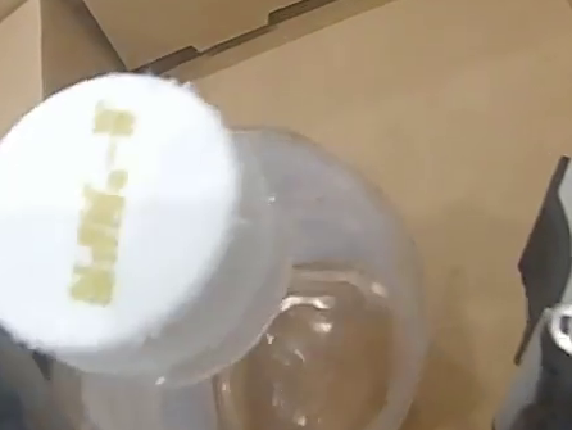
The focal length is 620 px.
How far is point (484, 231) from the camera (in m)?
0.226
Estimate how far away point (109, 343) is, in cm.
6.5
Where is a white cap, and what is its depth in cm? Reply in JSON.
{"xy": [119, 238], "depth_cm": 6.9}
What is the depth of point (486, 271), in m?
0.220
